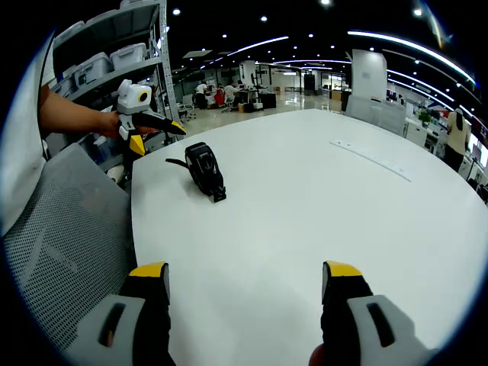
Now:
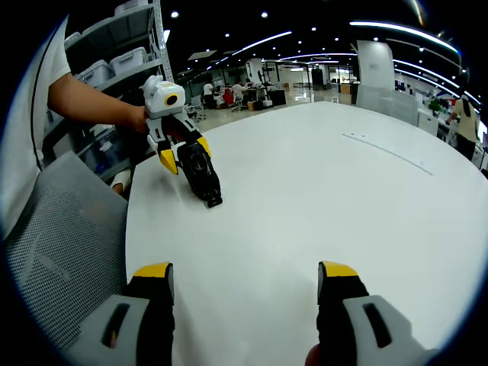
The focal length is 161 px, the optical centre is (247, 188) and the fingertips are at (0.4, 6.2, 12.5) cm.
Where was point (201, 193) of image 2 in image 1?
[207, 189]
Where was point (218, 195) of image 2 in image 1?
[222, 191]
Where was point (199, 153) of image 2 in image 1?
[207, 154]
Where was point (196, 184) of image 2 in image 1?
[202, 181]
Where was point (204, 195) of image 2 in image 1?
[211, 191]
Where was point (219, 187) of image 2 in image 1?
[223, 184]
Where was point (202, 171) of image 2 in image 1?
[210, 170]
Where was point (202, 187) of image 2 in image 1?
[207, 184]
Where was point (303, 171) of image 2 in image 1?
[295, 174]
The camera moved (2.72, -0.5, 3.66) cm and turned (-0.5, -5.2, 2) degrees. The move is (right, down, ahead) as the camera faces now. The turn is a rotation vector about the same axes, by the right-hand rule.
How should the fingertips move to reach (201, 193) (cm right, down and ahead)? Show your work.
Same point in image 1: (207, 189)
Lens distortion: small
Without the rotation = (207, 189) rotated by (0.5, 5.2, -2) degrees = (222, 189)
Parallax in x = 222 - 201 = 21 px
Pixels from centre = 222 - 247 = -25 px
Depth = (focal length * move right - pixels from centre * move ahead) / parallax = (161 * 2.72 - (-25) * 3.66) / 21 = (437.92 - (-91.5)) / 21 = 529.42 / 21 = 25.2 cm
Right of the camera = (x - centre x) * depth / focal length = (201 - 247) * 25.2 / 161 = -7.2 cm
Down from the camera = (y - centre y) * depth / focal length = (193 - 188) * 25.2 / 161 = 0.8 cm
From the fingertips = (right, down, depth) - fingertips = (-7.2, 0.8, 25.2) - (0.4, 6.2, 12.5) = (-7.6, -5.4, 12.7) cm
Is that point where the fingertips would close? no
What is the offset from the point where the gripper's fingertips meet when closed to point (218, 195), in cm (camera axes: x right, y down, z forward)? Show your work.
Same point in image 1: (222, 191)
Lens distortion: small
Without the rotation = (222, 191) rotated by (0.5, 5.2, -2) degrees = (237, 190)
Parallax in x = 237 - 218 = 19 px
Pixels from centre = 237 - 247 = -10 px
Depth = (focal length * move right - pixels from centre * move ahead) / parallax = (161 * 2.72 - (-10) * 3.66) / 19 = (437.92 - (-36.6)) / 19 = 474.52 / 19 = 25.0 cm
Right of the camera = (x - centre x) * depth / focal length = (218 - 247) * 25.0 / 161 = -4.5 cm
Down from the camera = (y - centre y) * depth / focal length = (195 - 188) * 25.0 / 161 = 1.1 cm
From the fingertips = (right, down, depth) - fingertips = (-4.5, 1.1, 25.0) - (0.4, 6.2, 12.5) = (-4.9, -5.1, 12.5) cm
Is that point where the fingertips would close? no
